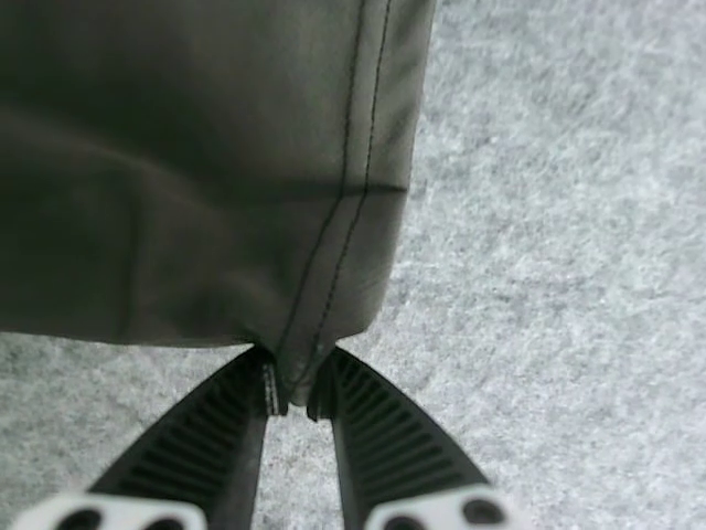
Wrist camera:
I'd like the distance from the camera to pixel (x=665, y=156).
Roughly 14.6 cm
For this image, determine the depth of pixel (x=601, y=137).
Roughly 14.5 cm
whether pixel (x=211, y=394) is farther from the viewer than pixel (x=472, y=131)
No
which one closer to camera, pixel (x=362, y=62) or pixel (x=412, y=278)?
Pixel (x=362, y=62)
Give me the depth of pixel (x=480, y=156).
Roughly 14.7 cm
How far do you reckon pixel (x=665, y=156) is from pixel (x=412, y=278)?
Roughly 8.2 cm
